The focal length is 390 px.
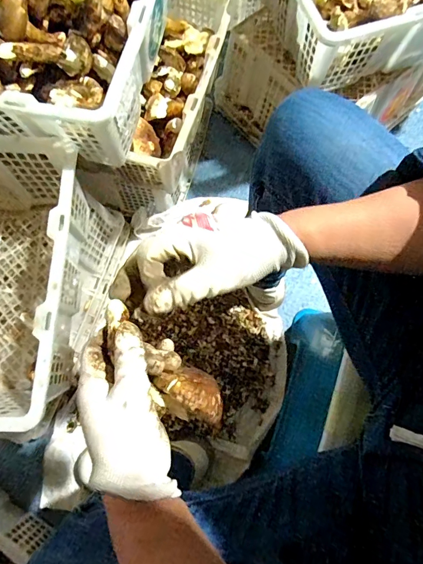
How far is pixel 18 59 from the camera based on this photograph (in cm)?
45.6

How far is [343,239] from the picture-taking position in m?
0.335

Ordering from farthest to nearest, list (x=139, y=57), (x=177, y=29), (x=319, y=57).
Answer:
1. (x=177, y=29)
2. (x=319, y=57)
3. (x=139, y=57)

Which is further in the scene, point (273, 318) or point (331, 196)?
point (273, 318)

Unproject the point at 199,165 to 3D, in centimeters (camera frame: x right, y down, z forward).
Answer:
(-3.2, -29.0, 92.9)

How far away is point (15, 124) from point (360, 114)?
43.2cm

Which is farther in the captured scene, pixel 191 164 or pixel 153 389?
pixel 191 164

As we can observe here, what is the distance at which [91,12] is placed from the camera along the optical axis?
46.3cm

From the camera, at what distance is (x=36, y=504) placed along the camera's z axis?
0.794 metres

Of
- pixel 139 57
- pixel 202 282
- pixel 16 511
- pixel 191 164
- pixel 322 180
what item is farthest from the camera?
pixel 191 164

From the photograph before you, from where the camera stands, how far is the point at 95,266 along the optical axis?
0.772 metres

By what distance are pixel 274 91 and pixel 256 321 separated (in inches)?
18.50

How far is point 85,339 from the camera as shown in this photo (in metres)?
0.824

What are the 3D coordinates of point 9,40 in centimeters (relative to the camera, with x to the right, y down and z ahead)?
(-24.8, -29.8, 45.2)

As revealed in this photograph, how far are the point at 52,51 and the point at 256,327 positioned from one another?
1.991 ft

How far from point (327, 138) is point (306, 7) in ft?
1.043

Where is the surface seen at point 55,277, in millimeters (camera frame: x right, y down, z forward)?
(-183, -8, 451)

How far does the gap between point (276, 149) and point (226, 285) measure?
0.173 m

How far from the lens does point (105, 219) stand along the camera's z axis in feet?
2.449

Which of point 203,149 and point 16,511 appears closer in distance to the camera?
point 16,511

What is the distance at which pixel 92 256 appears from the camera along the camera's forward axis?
0.746 meters

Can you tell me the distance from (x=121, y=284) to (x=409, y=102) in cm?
87.1

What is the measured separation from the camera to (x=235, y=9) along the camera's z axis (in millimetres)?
946
